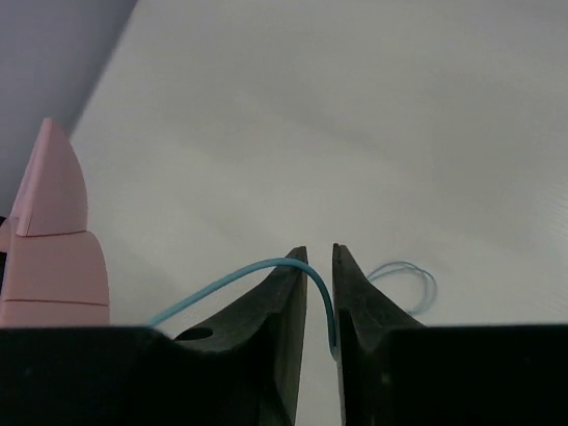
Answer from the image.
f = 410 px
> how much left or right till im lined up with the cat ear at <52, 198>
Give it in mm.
left 99 millimeters
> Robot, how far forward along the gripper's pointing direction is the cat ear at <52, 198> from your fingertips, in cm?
1.6 centimeters
